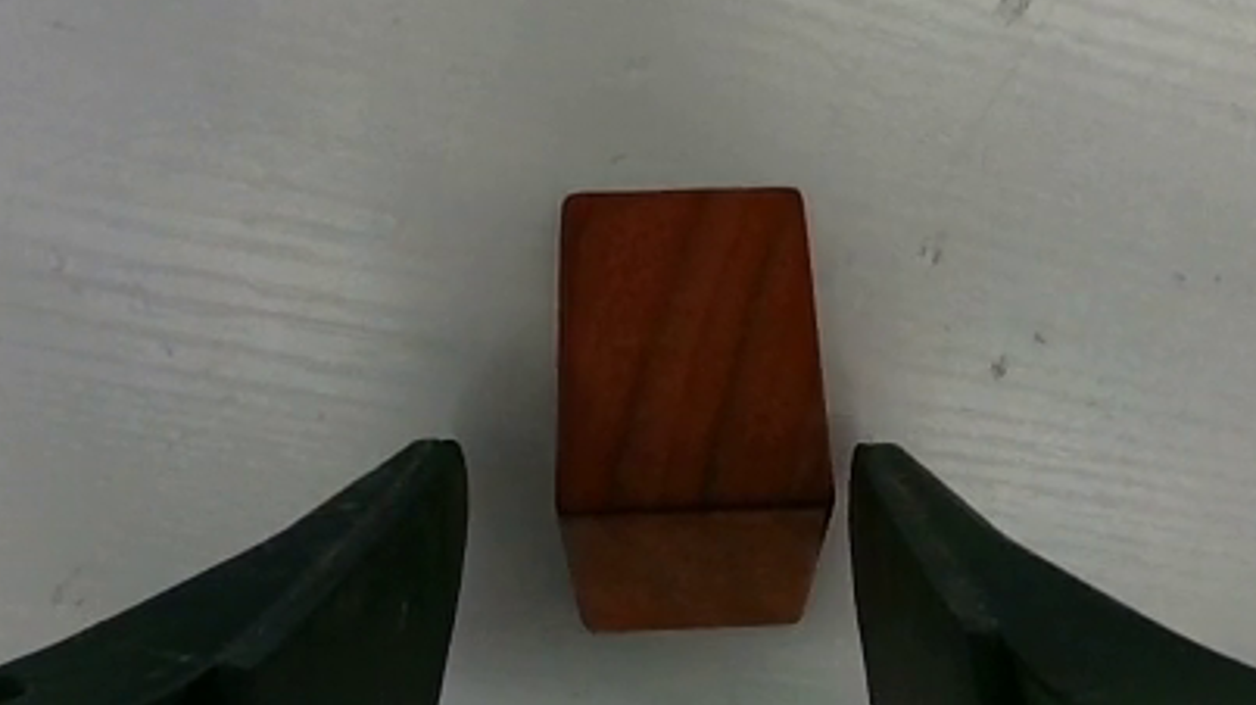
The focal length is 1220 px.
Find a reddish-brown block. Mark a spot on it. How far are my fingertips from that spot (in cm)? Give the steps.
Where the fingertips would meet: pixel (644, 529), depth: about 14.8 cm
Reddish-brown block: pixel (696, 428), depth: about 13.0 cm
Forward = object depth - fingertip depth = 13.0 - 14.8 = -1.8 cm
Right of the fingertips: about 0.7 cm
Down from the fingertips: about -1.4 cm
Total distance = sqrt(forward^2 + right^2 + down^2) = sqrt((-1.8)^2 + 0.7^2 + (-1.4)^2) = 2.4 cm
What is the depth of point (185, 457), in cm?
15.4
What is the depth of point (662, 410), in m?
0.130
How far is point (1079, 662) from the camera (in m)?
0.080
